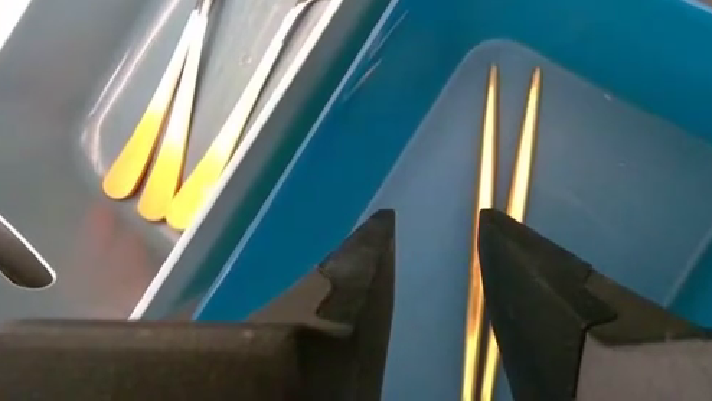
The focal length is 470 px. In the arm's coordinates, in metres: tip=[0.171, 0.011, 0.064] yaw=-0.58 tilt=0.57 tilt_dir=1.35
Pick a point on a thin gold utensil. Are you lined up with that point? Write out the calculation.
Thin gold utensil: pixel (521, 183)
Spot straight below the gripper: (461, 228)
Error right in the picture ≈ 0.023 m
Error up in the picture ≈ 0.016 m
Picture right, in the arm's axes = (cos(yaw), sin(yaw)) = (cos(-0.58), sin(-0.58)) = (0.836, -0.548)
Picture up, in the arm's axes = (-sin(yaw), cos(yaw)) = (0.548, 0.836)
Move = error right × picture right + error up × picture up = 0.023 × (0.836, -0.548) + 0.016 × (0.548, 0.836) = (0.028, 0.001) m
Goal = tip + move = (0.171, 0.011) + (0.028, 0.001) = (0.199, 0.012) m
Distance to move = √(0.028² + 0.001²) = 0.028 m
Lined up (within 0.02 m)? 0.028 ≥ 0.02, so no
